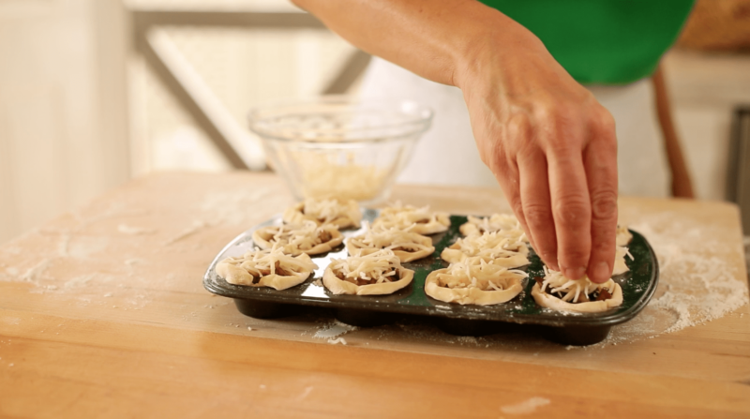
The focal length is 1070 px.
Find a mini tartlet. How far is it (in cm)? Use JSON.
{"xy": [266, 269], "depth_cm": 65.1}
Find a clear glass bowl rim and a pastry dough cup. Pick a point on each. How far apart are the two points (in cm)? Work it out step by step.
Clear glass bowl rim: at (382, 102), depth ~ 97.0 cm
Pastry dough cup: at (471, 291), depth ~ 61.5 cm
Difference in the image plane ~ 15.3 cm
Depth difference = 97.0 - 61.5 = 35.5 cm
Straight-line distance = sqrt(difference in the image plane**2 + depth difference**2) = sqrt(15.3**2 + 35.5**2) = 38.7 cm
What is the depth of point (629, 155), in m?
1.022
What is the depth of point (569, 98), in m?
0.587
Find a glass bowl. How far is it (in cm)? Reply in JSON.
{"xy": [339, 143], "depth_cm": 85.2}
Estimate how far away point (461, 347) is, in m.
0.616
